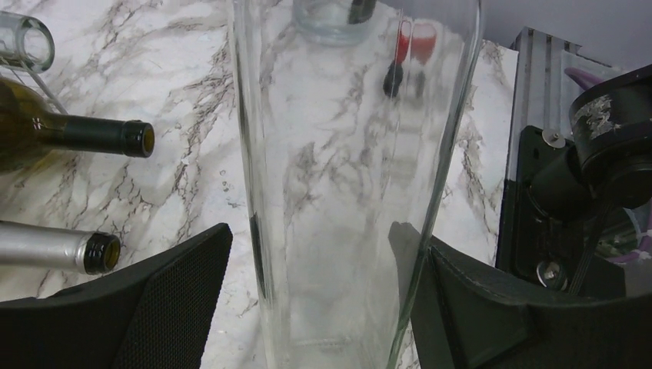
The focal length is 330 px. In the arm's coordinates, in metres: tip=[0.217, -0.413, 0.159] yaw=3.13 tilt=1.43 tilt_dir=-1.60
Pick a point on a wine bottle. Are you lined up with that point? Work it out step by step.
Wine bottle: at (82, 251)
Spot straight below the gripper: (293, 304)
Offset right in the image ≈ -0.140 m
Offset up in the image ≈ 0.016 m
Image right, in the arm's axes = (cos(yaw), sin(yaw)) = (cos(3.13), sin(3.13)) = (-1.000, 0.012)
Image up, in the arm's axes = (-sin(yaw), cos(yaw)) = (-0.012, -1.000)
Move = offset right * image right + offset up * image up = -0.140 * (-1.000, 0.012) + 0.016 * (-0.012, -1.000) = (0.140, -0.018) m
Goal = tip + move = (0.217, -0.413) + (0.140, -0.018) = (0.357, -0.431) m
Distance to move = sqrt(0.140^2 + (-0.018)^2) = 0.141 m
Lined up (within 0.02 m)? 0.141 >= 0.02, so no
